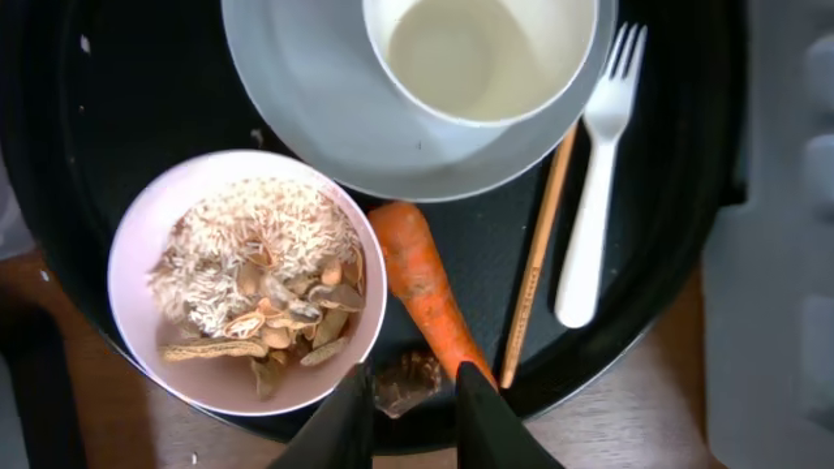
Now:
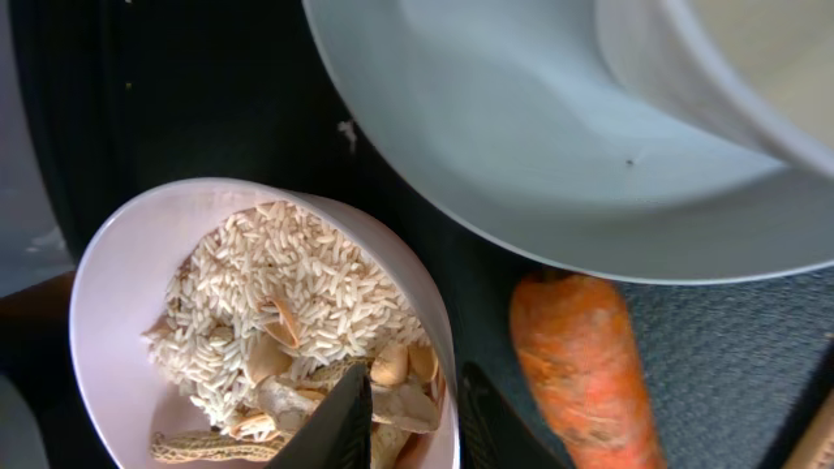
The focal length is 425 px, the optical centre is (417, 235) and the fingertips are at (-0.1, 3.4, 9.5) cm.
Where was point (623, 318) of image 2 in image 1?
[422, 219]
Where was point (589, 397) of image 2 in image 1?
[409, 263]
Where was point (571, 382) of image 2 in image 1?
[399, 255]
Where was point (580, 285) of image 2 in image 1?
[399, 205]
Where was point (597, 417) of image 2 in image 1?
[416, 275]
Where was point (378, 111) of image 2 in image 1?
[283, 122]
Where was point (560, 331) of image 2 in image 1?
[390, 227]
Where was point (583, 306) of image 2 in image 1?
[400, 214]
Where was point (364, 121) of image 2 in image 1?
[275, 128]
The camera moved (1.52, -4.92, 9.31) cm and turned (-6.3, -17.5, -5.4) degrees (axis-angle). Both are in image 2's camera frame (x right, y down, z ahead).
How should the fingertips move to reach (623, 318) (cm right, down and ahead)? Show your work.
Match in image 1: (422, 219)
Lens distortion: small
Without the rotation = (422, 219) rotated by (6.3, 17.5, 5.4) degrees = (561, 176)
Shift in y = 176 - 318 = -142 px
Pixels from centre = 176 - 235 = -59 px
Depth = (focal length × move down - pixels from centre × move ahead) / shift = (425 × (-4.92) - (-59) × 9.31) / (-142) = (-2091 - (-549.29)) / (-142) = -1541.71 / (-142) = 10.9 cm
Right of the camera = (x - centre x) × depth / focal length = (623 - 417) × 10.9 / 425 = 5.3 cm
Down from the camera = (y - centre y) × depth / focal length = (318 - 235) × 10.9 / 425 = 2.1 cm
From the fingertips = (right, down, depth) - fingertips = (5.3, 2.1, 10.9) - (-0.1, 3.4, 9.5) = (5.4, -1.3, 1.4) cm
Between the fingers? no
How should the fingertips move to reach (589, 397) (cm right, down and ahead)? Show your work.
Match in image 1: (409, 263)
Lens distortion: small
Without the rotation = (409, 263) rotated by (6.3, 17.5, 5.4) degrees = (542, 222)
Shift in y = 222 - 397 = -175 px
Pixels from centre = 222 - 235 = -13 px
Depth = (focal length × move down - pixels from centre × move ahead) / shift = (425 × (-4.92) - (-13) × 9.31) / (-175) = (-2091 - (-121.03)) / (-175) = -1969.97 / (-175) = 11.3 cm
Right of the camera = (x - centre x) × depth / focal length = (589 - 417) × 11.3 / 425 = 4.6 cm
Down from the camera = (y - centre y) × depth / focal length = (397 - 235) × 11.3 / 425 = 4.3 cm
From the fingertips = (right, down, depth) - fingertips = (4.6, 4.3, 11.3) - (-0.1, 3.4, 9.5) = (4.7, 0.9, 1.8) cm
Between the fingers? maybe
